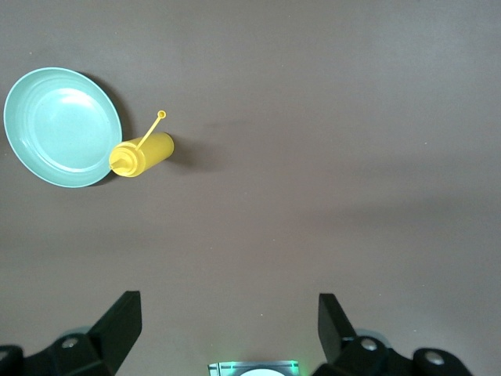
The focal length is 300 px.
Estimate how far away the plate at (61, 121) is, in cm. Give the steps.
True size ≈ 19.5 cm
Opposite edges: (42, 178), (80, 74)
Size in pixels = √((80 - 42)² + (178 - 74)²) = 111 px
Distance = focal length · true size / size in pixels = 300 · 19.5 / 111 = 52.7 cm
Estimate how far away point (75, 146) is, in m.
0.529
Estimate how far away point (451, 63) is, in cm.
48.2
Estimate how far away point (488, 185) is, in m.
0.535
